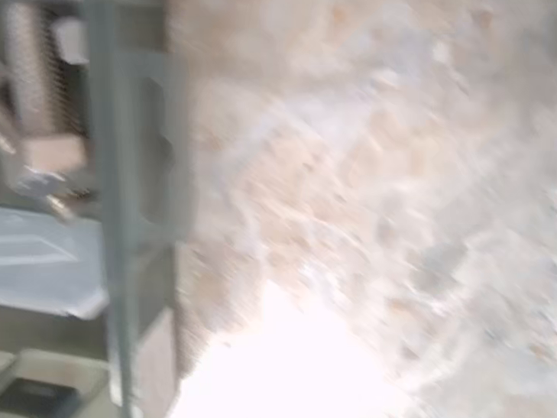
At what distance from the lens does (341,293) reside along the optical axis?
0.17 meters

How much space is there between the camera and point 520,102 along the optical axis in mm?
142

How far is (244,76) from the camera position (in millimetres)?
157

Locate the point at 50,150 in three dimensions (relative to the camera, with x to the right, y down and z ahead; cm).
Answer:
(-6.2, -1.4, 14.1)

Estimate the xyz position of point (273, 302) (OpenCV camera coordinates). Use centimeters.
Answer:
(-0.2, 3.1, 17.6)

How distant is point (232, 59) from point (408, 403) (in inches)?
4.76

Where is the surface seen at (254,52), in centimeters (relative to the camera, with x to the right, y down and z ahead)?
(-0.7, -4.2, 15.5)

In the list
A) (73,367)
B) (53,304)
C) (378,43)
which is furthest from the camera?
(73,367)

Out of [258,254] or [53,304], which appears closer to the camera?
[53,304]

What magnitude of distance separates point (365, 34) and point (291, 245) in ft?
0.21

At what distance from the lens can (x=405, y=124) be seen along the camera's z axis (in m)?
0.15

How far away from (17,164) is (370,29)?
4.20 inches

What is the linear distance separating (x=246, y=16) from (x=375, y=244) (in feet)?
0.24

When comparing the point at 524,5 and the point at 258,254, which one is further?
the point at 258,254

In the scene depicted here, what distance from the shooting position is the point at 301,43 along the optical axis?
0.15 meters

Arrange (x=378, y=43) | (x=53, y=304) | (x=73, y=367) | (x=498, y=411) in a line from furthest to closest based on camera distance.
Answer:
(x=73, y=367) → (x=498, y=411) → (x=378, y=43) → (x=53, y=304)

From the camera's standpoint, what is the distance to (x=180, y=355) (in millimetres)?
190

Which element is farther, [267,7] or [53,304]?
[267,7]

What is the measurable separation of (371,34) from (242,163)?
0.172 feet

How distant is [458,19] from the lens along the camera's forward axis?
5.54 inches

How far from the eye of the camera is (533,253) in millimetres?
152

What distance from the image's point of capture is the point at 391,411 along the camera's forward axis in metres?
0.18
